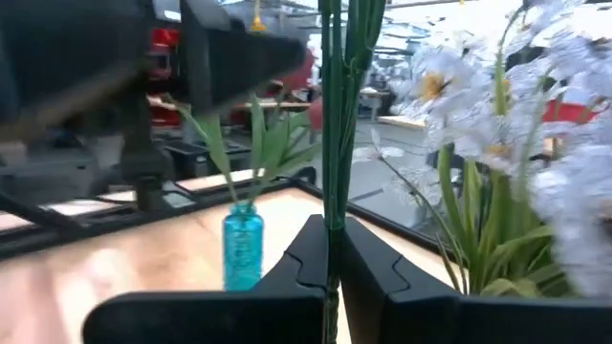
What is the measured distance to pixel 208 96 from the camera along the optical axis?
0.148m

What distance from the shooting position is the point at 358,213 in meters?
0.707

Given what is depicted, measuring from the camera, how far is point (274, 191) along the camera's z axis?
0.808m

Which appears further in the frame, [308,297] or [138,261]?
[138,261]

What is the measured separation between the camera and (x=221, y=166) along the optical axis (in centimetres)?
35.2

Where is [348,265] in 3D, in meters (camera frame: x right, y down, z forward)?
(0.011, 0.025, 0.085)

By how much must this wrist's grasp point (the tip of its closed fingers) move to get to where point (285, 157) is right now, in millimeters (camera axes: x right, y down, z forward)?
(-35, -37, 232)

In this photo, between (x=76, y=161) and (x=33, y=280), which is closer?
(x=33, y=280)

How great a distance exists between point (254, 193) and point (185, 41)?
0.251 meters

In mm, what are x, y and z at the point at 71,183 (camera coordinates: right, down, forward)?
(-2021, 87, 2614)

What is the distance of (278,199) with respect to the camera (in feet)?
2.509

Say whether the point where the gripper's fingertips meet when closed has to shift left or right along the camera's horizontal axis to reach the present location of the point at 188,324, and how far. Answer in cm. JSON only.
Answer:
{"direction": "left", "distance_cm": 2.4}

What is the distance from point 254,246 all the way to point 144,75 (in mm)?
296

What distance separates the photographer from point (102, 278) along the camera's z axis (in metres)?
0.445

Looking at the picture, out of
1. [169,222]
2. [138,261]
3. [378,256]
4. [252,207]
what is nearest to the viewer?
[378,256]

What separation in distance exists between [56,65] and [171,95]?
96 mm

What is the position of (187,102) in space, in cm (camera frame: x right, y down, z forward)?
(-6.4, -3.8, 16.6)

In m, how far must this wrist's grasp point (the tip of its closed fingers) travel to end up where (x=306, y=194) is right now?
0.703

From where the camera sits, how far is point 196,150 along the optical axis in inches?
91.96

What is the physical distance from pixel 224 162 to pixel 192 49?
0.698 ft

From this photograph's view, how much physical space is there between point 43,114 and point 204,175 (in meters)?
2.383

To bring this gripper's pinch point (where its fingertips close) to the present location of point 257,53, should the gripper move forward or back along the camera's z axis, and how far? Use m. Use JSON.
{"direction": "forward", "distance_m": 0.021}

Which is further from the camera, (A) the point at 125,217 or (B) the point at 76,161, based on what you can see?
(B) the point at 76,161

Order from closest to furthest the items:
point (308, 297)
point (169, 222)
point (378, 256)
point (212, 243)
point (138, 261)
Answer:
point (308, 297)
point (378, 256)
point (138, 261)
point (212, 243)
point (169, 222)

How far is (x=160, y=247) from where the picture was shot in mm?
531

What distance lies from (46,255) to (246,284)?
0.338 meters

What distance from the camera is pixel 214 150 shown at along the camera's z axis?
34.1 cm
